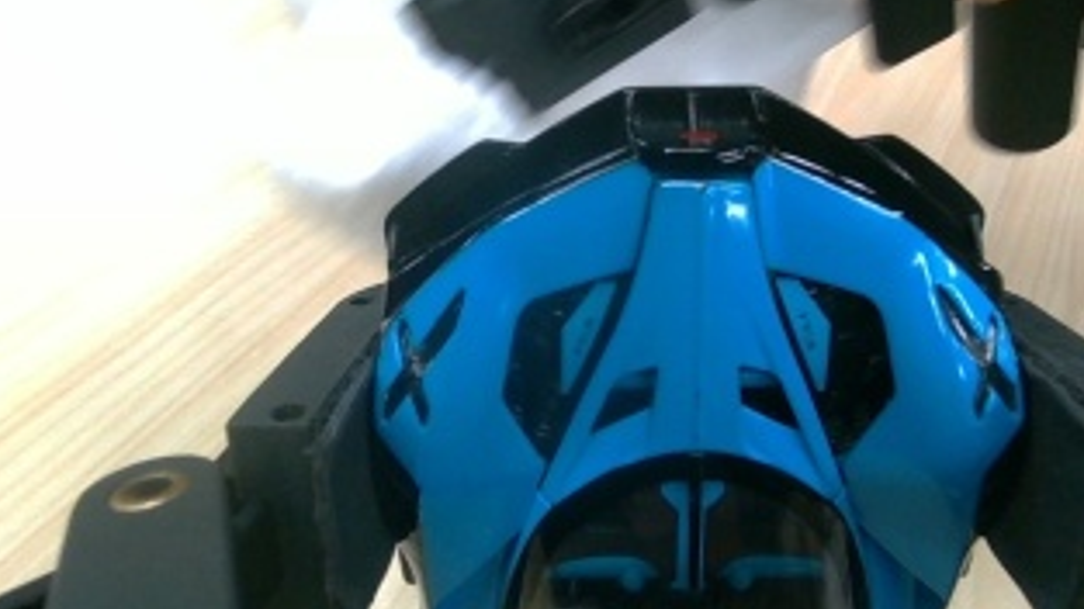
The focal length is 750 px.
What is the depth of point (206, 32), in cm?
30.6
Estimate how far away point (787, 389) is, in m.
0.064
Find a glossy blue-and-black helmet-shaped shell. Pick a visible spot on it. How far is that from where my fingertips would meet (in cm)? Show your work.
Where the fingertips would meet: pixel (667, 327), depth ≈ 11.4 cm
Glossy blue-and-black helmet-shaped shell: pixel (697, 375), depth ≈ 6.3 cm
Forward = object depth - fingertip depth = 6.3 - 11.4 = -5.1 cm
Right of the fingertips ≈ -0.2 cm
Down from the fingertips ≈ 0.1 cm
Straight-line distance = sqrt(forward^2 + right^2 + down^2) = sqrt((-5.1)^2 + (-0.2)^2 + 0.1^2) = 5.1 cm
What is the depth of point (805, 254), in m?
0.063
